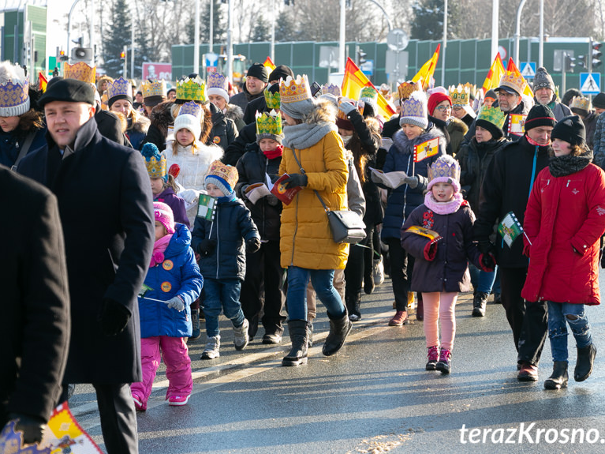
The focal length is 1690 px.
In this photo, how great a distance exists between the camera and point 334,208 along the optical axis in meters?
12.7

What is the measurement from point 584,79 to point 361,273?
1683 inches

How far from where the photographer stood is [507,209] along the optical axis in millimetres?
12505

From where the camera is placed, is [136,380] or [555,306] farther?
[555,306]

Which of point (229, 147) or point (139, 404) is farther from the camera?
point (229, 147)

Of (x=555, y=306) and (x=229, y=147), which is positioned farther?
(x=229, y=147)

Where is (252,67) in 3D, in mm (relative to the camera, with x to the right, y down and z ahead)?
(-583, -1868, 19766)

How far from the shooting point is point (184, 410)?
1048 centimetres

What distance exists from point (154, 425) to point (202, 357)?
3.27 m

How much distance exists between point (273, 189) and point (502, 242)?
1717 millimetres

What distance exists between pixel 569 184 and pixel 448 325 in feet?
5.37

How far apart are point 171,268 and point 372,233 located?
646cm

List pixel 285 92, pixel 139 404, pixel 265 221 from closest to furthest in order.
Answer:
1. pixel 139 404
2. pixel 285 92
3. pixel 265 221

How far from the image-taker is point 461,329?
15.2 metres

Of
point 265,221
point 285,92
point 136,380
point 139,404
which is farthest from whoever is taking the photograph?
point 265,221

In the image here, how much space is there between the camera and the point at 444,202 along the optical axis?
13107 mm

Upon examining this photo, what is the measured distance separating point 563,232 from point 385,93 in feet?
69.7

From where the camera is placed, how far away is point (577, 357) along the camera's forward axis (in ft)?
38.8

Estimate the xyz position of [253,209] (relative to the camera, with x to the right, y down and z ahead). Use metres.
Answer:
(-0.43, -0.15, 14.66)

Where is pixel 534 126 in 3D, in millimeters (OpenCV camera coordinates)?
(1704, -736, 12394)

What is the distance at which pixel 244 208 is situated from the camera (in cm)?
1357

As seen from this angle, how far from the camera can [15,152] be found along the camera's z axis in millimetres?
10861

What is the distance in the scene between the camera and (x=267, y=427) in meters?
9.84
